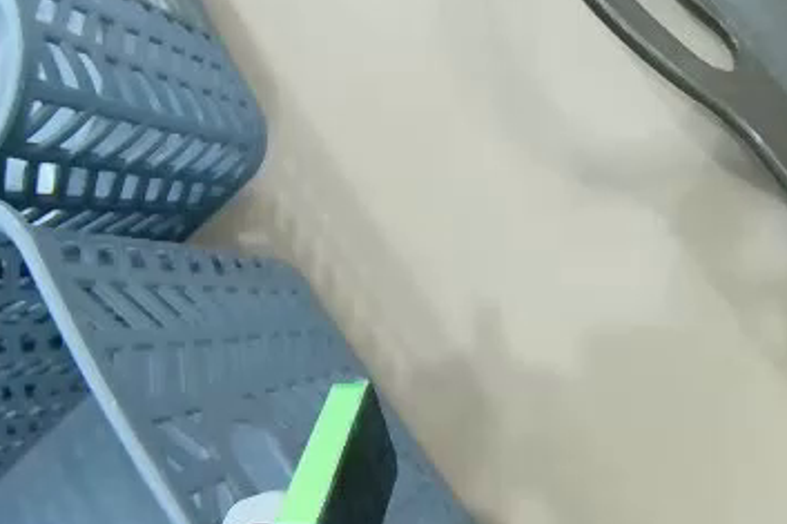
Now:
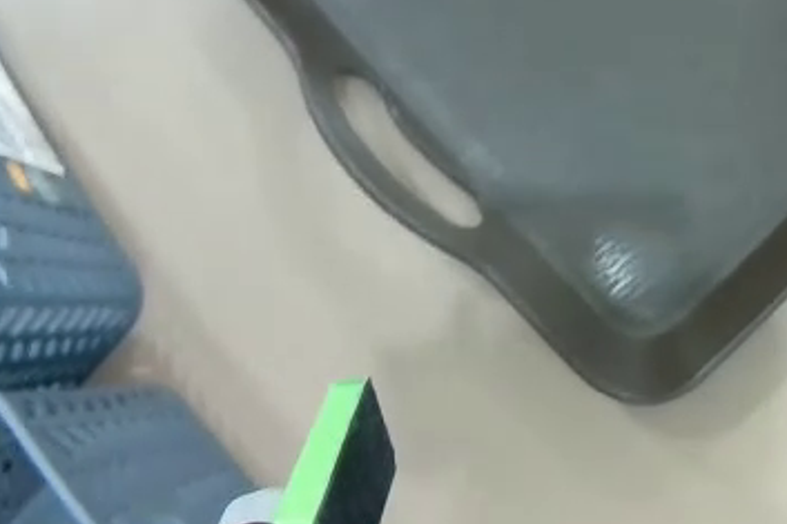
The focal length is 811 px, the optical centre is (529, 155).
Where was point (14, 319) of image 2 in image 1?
[72, 130]
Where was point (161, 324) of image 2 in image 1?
[287, 179]
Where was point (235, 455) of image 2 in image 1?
[363, 354]
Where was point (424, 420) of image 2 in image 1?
[623, 334]
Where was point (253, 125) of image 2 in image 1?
out of view
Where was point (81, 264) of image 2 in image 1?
[186, 84]
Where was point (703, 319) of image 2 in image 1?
out of view
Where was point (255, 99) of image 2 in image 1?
out of view
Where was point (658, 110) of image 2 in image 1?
out of view
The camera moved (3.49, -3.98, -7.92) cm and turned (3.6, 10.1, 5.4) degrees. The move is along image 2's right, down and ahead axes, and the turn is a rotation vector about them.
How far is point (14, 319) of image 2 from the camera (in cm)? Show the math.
In image 1: (72, 130)
Lens distortion: too large to triangulate
Depth by eye ≈ 23.2 cm
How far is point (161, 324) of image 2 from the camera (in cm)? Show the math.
In image 1: (287, 179)
Lens distortion: too large to triangulate
Depth by eye ≈ 33.4 cm
